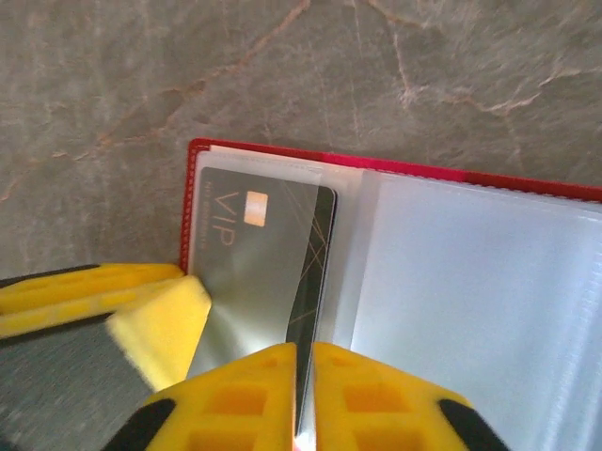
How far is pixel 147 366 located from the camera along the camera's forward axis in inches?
4.11

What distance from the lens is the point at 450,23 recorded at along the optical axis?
0.337 feet

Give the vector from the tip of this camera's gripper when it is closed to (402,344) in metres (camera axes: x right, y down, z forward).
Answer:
(0.026, -0.002, 0.006)

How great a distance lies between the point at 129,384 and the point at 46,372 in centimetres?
2.0

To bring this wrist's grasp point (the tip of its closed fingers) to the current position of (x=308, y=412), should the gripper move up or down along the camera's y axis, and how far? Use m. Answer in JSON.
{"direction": "down", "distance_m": 0.025}

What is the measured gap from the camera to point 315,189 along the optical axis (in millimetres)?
112

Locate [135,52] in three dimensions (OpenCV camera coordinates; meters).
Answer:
(-0.079, -0.080, 0.170)

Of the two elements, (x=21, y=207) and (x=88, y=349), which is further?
(x=21, y=207)

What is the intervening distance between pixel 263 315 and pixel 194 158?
7.2 centimetres

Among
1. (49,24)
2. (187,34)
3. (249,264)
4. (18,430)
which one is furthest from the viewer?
(49,24)

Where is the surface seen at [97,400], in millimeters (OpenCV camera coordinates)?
(-56, 48, 98)

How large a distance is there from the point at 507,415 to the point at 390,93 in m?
0.092

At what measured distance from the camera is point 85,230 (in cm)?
19.2

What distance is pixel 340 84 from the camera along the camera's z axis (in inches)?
4.70

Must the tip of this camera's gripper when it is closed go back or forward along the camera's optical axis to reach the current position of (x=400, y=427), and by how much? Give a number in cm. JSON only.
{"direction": "back", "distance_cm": 3.5}

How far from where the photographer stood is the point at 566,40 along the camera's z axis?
0.089 meters

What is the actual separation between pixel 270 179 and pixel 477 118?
6.3 centimetres

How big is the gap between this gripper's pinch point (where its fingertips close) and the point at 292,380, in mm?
22

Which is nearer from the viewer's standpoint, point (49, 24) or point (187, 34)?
point (187, 34)

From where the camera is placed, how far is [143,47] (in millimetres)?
168

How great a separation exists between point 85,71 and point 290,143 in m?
0.136

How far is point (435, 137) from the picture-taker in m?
0.105

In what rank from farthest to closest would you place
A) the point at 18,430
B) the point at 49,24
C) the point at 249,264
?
the point at 49,24 → the point at 249,264 → the point at 18,430

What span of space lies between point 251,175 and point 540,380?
9.7cm

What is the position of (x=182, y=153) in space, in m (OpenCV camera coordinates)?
(-0.052, -0.029, 0.156)

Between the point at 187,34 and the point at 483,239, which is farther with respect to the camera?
the point at 187,34

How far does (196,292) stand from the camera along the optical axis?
129 mm
